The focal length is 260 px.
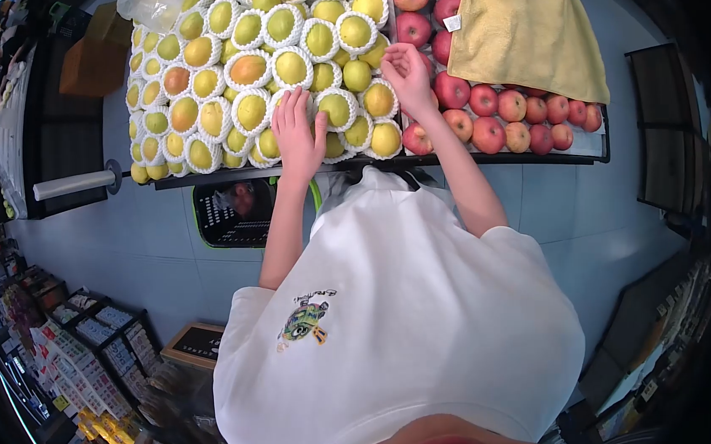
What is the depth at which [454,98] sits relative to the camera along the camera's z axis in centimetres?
48.5

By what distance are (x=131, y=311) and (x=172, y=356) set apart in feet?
3.233

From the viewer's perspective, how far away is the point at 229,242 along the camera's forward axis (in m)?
1.277

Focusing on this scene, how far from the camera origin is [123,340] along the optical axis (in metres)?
1.408

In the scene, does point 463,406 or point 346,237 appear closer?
point 463,406

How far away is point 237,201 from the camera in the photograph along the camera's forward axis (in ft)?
4.695

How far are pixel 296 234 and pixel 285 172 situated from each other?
11.3cm

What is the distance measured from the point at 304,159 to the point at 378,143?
170 mm

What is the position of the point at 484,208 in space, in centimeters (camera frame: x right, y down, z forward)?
(22.2, -2.0, 40.5)

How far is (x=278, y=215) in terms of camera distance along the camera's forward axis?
453 mm

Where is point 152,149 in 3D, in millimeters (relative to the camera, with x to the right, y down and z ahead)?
(-500, -175, 480)

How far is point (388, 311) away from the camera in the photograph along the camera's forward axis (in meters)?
0.254

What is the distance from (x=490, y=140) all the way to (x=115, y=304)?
3.287m

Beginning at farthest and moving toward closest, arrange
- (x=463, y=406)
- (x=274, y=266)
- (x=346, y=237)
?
(x=274, y=266), (x=346, y=237), (x=463, y=406)

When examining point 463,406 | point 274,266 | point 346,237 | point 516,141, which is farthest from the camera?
point 516,141

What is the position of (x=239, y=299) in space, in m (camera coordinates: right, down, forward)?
(-0.183, 0.127, 0.375)

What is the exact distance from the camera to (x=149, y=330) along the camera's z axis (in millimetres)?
1749

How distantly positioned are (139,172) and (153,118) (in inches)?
8.03

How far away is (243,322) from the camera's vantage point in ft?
1.043

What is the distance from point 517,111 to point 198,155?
744 mm

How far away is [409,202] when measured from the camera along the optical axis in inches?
16.37

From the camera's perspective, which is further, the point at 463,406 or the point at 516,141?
the point at 516,141
